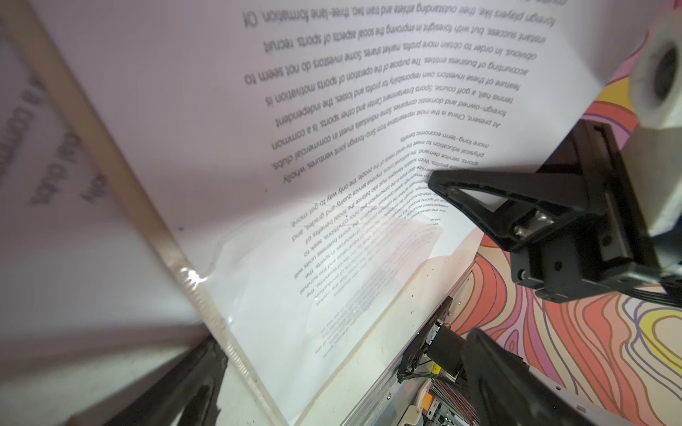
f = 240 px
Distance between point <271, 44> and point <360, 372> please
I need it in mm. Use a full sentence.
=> The distance of point <271, 44> from point <360, 372> is about 271 mm.
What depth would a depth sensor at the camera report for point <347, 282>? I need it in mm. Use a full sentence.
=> The distance from the camera to point <347, 282> is 157 mm.
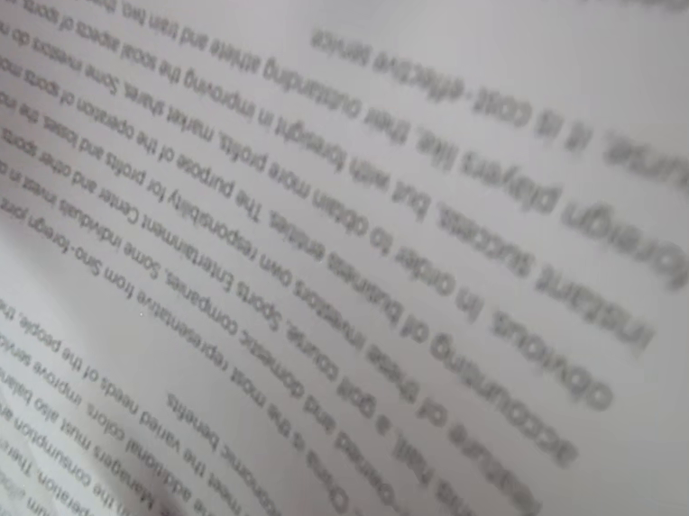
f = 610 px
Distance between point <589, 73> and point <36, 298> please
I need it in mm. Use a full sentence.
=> The distance of point <589, 73> from point <36, 298> is about 106 mm.
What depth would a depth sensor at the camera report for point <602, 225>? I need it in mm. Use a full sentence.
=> The distance from the camera to point <602, 225> is 101 mm.
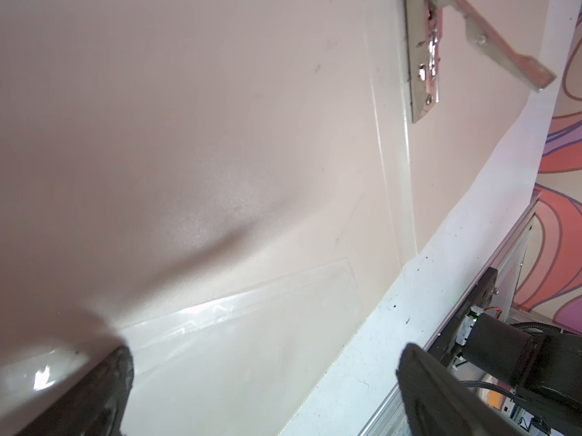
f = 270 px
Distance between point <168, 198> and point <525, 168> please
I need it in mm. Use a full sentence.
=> The distance of point <168, 198> from point <525, 168> is about 484 mm.
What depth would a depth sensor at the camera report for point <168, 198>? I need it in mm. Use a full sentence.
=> The distance from the camera to point <168, 198> is 87 mm.
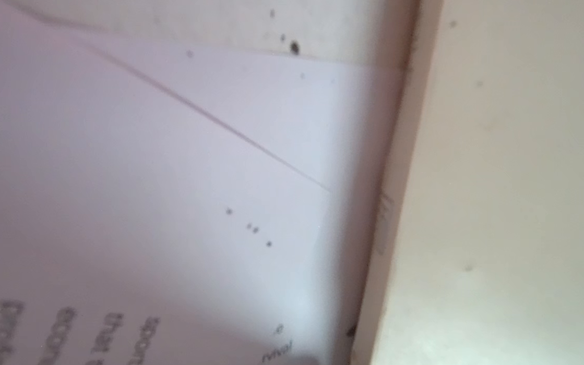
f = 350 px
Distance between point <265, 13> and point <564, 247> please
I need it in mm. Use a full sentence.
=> The distance of point <265, 13> from point <564, 247> is about 91 mm.
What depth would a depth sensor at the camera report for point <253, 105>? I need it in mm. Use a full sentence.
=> The distance from the camera to point <253, 105> is 62 mm.
